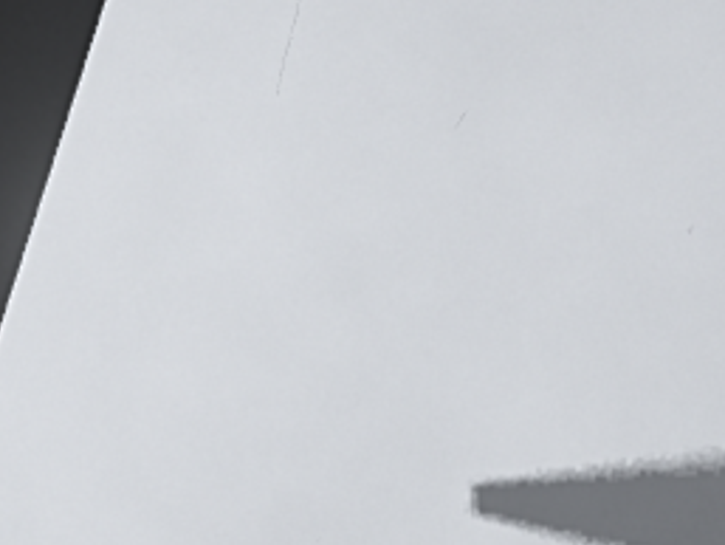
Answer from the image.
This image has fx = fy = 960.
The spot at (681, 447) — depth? From the lens, the spot at (681, 447) is about 21.4 centimetres away.
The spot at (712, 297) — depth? From the lens, the spot at (712, 297) is about 21.4 centimetres away.
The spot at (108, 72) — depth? From the lens, the spot at (108, 72) is about 22.3 centimetres away.
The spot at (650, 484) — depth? From the lens, the spot at (650, 484) is about 21.5 centimetres away.
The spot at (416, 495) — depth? From the lens, the spot at (416, 495) is about 21.9 centimetres away.
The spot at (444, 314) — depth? From the lens, the spot at (444, 314) is about 21.8 centimetres away.
